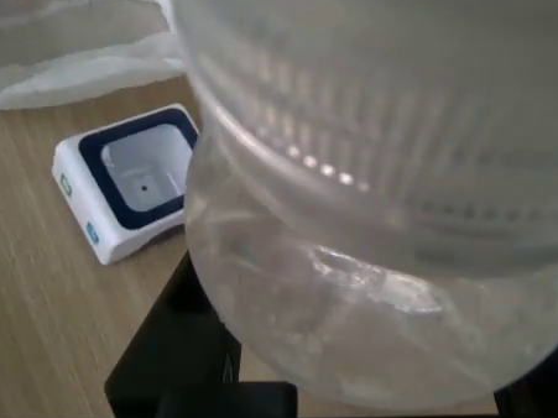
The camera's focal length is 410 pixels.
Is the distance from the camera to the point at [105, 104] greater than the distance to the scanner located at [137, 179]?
yes

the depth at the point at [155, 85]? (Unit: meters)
I'd estimate 0.438 meters.

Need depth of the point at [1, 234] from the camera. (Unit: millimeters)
333 millimeters.

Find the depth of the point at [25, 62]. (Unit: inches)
15.1 inches, roughly.

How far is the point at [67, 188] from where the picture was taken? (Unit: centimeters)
Estimated at 34.3 centimeters.

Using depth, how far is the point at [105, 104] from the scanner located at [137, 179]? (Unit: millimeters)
Around 123 millimeters, point to point.

